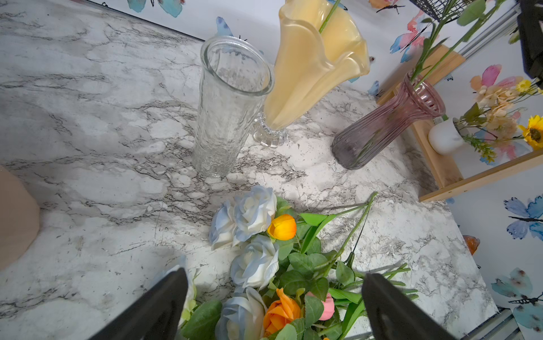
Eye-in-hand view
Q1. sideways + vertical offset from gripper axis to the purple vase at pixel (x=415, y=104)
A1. Aligning the claw with the purple vase at pixel (x=415, y=104) in the end effector's frame takes 24.5 cm to the right and 3.9 cm up.

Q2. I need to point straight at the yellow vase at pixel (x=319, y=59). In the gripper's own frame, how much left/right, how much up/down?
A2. To line the gripper up with the yellow vase at pixel (x=319, y=59) in its own frame, it should move 5.4 cm to the right and 9.8 cm up.

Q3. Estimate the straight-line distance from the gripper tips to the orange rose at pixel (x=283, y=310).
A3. Measured from the fingertips, the orange rose at pixel (x=283, y=310) is 15.1 cm away.

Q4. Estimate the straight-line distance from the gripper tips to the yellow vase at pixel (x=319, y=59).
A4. Measured from the fingertips, the yellow vase at pixel (x=319, y=59) is 22.4 cm away.

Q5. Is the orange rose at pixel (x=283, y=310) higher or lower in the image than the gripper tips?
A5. The orange rose at pixel (x=283, y=310) is lower in the image.

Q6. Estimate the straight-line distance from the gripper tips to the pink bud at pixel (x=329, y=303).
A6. Measured from the fingertips, the pink bud at pixel (x=329, y=303) is 20.0 cm away.

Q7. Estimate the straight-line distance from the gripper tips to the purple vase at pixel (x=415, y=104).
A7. Measured from the fingertips, the purple vase at pixel (x=415, y=104) is 37.6 cm away.

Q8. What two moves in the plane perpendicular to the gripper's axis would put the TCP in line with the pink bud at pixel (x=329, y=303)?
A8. Aligning the claw with the pink bud at pixel (x=329, y=303) in the gripper frame takes 7.1 cm to the right and 16.5 cm down.

